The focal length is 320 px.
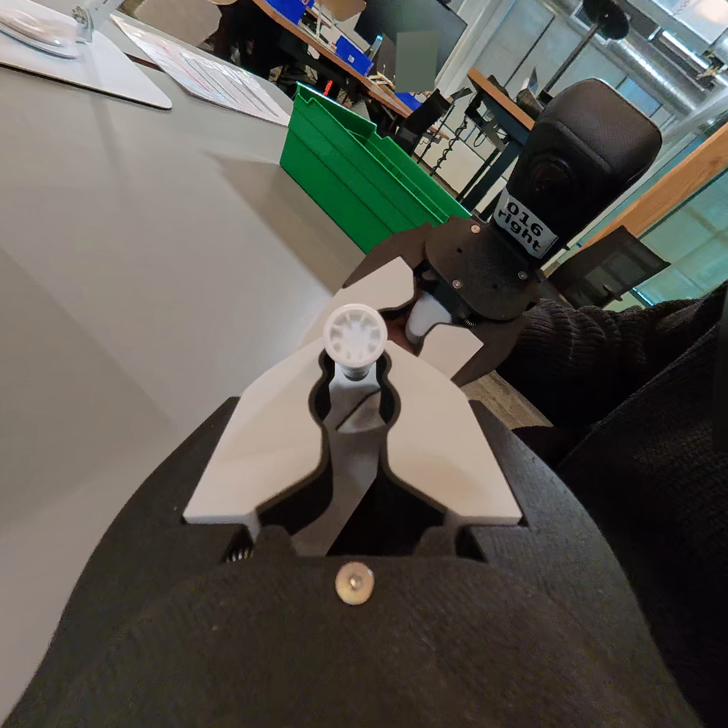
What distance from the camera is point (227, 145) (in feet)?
1.406

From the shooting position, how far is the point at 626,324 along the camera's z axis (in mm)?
324

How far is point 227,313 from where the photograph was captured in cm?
24.3

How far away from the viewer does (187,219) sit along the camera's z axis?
28.5cm

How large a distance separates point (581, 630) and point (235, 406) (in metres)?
0.085

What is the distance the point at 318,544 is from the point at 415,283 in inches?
6.19

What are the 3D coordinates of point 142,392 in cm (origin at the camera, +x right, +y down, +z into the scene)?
(-12.2, 1.6, 17.3)

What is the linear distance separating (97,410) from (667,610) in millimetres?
302

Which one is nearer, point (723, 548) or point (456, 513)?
point (456, 513)

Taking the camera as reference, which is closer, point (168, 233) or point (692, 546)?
point (692, 546)

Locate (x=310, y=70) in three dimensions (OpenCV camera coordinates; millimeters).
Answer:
(-468, -2529, 2764)

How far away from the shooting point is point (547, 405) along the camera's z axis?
0.345 metres

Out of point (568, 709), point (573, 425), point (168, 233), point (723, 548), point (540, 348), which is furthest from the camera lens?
point (573, 425)

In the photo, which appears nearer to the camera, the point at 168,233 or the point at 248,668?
the point at 248,668

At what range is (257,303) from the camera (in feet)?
0.881

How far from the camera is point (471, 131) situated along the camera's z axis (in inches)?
184.54

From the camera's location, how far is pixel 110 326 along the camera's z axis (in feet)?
0.610

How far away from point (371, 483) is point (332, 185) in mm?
405

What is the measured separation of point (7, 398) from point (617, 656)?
0.714 ft

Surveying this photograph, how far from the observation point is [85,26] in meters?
0.362

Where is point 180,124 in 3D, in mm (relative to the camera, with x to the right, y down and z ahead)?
(-227, -296, 393)

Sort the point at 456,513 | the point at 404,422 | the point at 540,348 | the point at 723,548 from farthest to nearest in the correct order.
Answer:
the point at 540,348
the point at 723,548
the point at 404,422
the point at 456,513

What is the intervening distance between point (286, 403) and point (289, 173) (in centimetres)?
49.8
